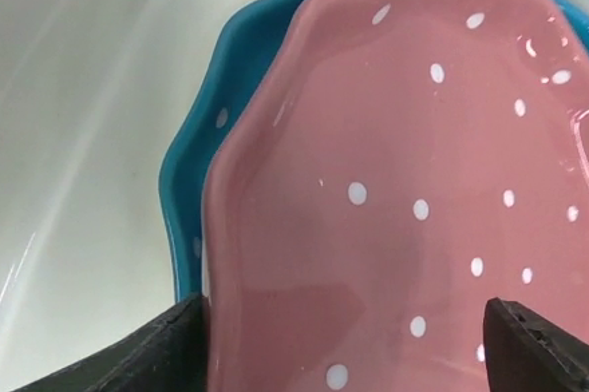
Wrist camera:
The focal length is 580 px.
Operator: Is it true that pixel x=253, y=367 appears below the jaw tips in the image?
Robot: yes
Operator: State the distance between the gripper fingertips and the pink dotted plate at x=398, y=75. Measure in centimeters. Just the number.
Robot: 6.8
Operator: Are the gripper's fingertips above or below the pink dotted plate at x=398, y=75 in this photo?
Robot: below
